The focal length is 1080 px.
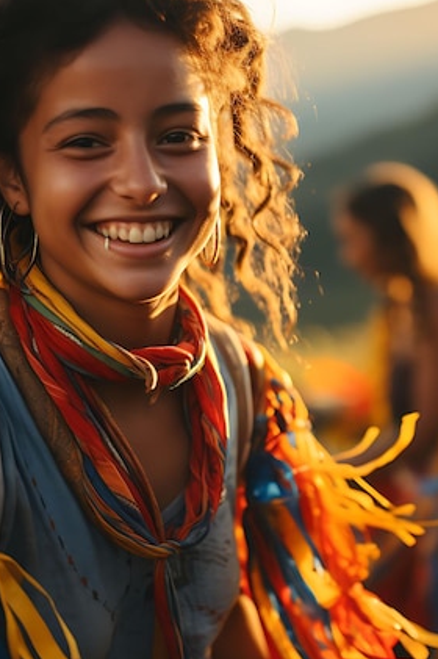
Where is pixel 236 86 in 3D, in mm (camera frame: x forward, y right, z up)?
(1879, 31, 423)

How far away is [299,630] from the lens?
6.23 ft

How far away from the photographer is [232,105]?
197 centimetres

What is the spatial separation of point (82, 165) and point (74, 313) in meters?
0.22

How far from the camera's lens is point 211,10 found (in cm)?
171

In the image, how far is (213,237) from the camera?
1.92m

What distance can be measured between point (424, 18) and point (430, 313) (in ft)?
45.1

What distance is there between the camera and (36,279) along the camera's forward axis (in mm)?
1632

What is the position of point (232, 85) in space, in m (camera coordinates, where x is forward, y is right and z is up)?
(1.85, 0.02, 0.42)

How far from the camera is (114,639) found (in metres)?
1.61

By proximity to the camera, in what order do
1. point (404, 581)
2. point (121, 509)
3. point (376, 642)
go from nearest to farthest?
point (121, 509)
point (376, 642)
point (404, 581)

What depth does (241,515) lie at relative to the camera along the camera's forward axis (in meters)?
1.93

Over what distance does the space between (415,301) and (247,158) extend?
2.11 m

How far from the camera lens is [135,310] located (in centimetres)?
166

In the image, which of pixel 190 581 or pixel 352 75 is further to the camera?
pixel 352 75

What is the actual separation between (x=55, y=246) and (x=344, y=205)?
9.24 ft

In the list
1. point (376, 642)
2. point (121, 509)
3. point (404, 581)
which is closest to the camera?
point (121, 509)

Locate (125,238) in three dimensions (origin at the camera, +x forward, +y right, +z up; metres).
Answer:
(1.56, -0.14, 0.13)

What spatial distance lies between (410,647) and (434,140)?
54.7ft

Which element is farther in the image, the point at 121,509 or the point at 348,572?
the point at 348,572

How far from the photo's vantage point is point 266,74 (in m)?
1.98

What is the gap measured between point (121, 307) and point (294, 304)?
1.90ft
